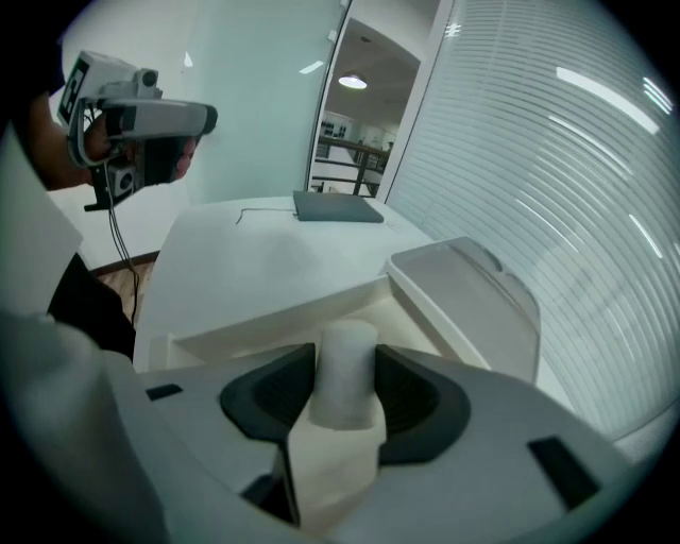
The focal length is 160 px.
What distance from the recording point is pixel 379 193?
0.56 metres

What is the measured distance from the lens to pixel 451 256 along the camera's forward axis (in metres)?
0.20

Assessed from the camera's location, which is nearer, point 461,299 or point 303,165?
point 461,299

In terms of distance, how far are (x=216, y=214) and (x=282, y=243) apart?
0.20 metres

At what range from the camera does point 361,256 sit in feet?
0.94

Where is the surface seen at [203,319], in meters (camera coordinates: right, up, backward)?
(-0.159, -0.059, -0.144)

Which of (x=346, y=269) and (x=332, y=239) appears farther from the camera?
(x=332, y=239)

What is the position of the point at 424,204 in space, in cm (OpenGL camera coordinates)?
(23.9, 18.5, -42.4)

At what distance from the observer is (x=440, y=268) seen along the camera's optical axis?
0.17m

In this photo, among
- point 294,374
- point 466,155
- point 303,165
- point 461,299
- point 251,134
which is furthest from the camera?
point 303,165

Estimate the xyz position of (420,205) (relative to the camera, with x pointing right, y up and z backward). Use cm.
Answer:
(23.2, 18.6, -43.6)

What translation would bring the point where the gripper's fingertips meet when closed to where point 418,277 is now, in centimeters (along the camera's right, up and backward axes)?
(8.1, 4.3, -4.3)

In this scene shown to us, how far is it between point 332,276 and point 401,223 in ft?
1.03

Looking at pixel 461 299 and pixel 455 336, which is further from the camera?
pixel 461 299

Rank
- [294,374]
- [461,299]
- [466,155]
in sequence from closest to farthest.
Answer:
[294,374] → [461,299] → [466,155]

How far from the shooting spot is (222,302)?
166 mm

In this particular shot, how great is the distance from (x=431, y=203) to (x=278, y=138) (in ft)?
3.77

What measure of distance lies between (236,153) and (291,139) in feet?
1.35

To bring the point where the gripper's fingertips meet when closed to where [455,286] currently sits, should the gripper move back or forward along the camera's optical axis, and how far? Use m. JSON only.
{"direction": "forward", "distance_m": 0.043}

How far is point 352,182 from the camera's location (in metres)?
1.85

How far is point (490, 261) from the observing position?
0.698ft

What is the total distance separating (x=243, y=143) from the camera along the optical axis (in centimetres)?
84.6

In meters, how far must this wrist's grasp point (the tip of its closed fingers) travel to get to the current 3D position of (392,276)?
0.08

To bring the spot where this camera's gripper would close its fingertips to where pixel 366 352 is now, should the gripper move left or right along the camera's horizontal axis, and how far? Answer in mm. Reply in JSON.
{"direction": "right", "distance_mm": 22}

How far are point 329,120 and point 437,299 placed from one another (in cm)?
348.5

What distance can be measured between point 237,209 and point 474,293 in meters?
0.46

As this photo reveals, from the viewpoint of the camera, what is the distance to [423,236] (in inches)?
16.60
